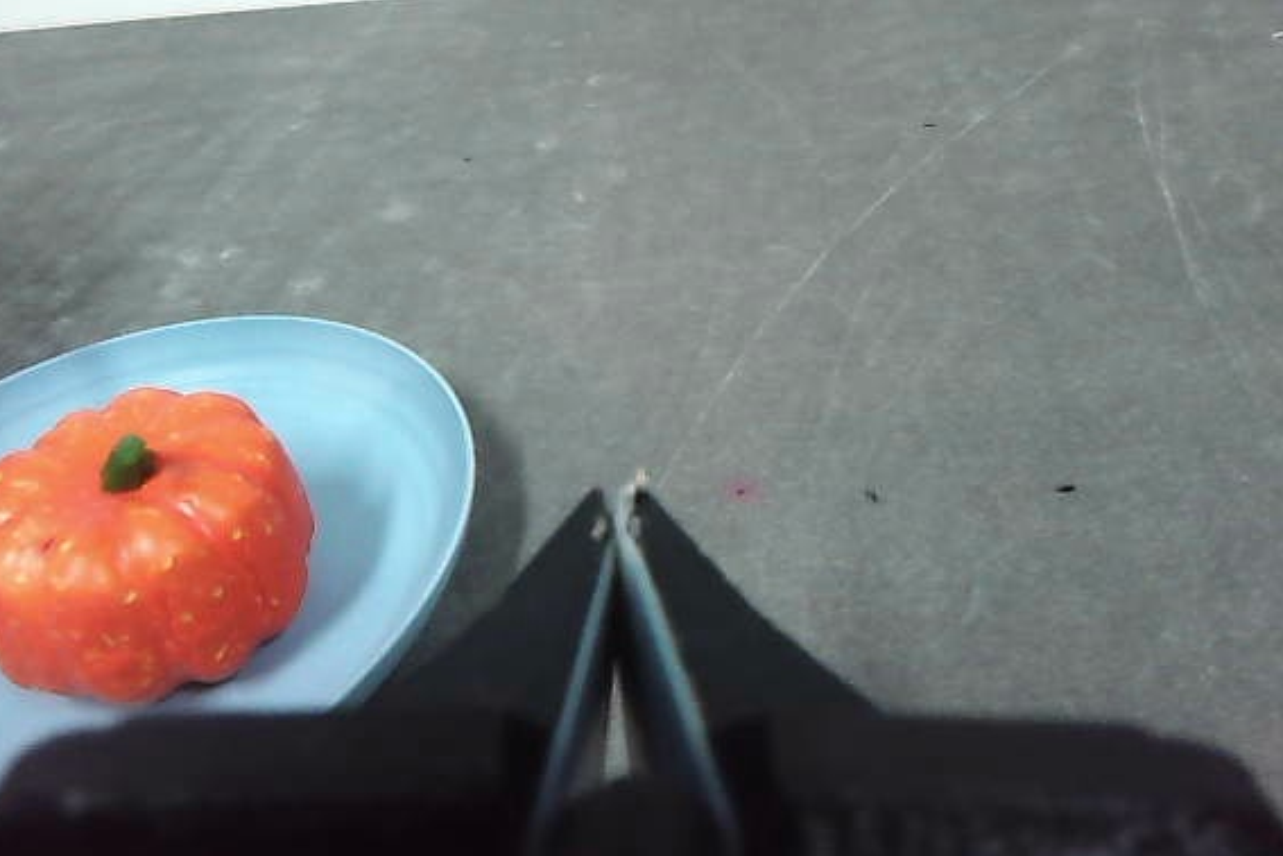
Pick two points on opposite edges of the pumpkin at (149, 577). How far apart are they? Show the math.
True size ≈ 7.6 cm
Edges: (82, 411), (192, 681)
Apparent size = √((192 - 82)² + (681 - 411)²) = 292 px
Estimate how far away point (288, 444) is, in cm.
33.5
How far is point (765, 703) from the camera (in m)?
0.080
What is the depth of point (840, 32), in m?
0.602
